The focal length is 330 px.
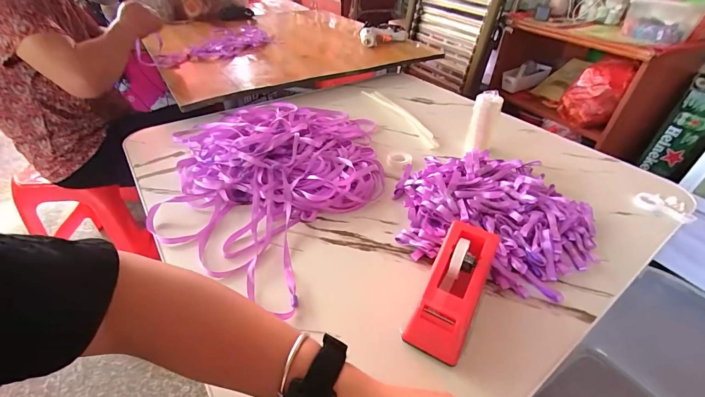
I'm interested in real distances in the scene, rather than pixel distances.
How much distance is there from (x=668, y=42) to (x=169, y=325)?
1649 mm

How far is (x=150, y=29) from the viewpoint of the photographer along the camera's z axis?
94.4 centimetres

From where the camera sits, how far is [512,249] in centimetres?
42.1

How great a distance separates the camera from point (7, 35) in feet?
2.134

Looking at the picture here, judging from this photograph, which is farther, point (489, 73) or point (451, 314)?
point (489, 73)

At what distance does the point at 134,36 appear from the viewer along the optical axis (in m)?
0.946

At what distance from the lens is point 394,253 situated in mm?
459

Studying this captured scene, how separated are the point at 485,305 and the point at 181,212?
0.454 m

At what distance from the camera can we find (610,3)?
1.362m

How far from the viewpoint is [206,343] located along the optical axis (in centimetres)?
25.2

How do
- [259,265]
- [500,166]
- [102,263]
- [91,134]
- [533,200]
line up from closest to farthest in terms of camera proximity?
[102,263], [259,265], [533,200], [500,166], [91,134]

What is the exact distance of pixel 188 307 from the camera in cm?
24.9

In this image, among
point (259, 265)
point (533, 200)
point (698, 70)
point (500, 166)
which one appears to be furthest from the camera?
point (698, 70)

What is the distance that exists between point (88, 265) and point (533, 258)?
0.472 metres

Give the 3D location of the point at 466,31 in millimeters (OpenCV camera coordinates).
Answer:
(610, -893, 1744)

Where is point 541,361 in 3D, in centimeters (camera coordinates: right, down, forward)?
(20.1, 17.3, 34.6)

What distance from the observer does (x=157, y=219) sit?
0.494 m

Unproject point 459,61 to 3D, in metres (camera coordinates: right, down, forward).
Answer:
(0.606, -0.778, 1.851)

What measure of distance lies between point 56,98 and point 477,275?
1.053 m

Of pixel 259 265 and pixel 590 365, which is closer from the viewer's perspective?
pixel 259 265

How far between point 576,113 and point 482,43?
22.74 inches

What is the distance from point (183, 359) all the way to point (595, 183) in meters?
0.697
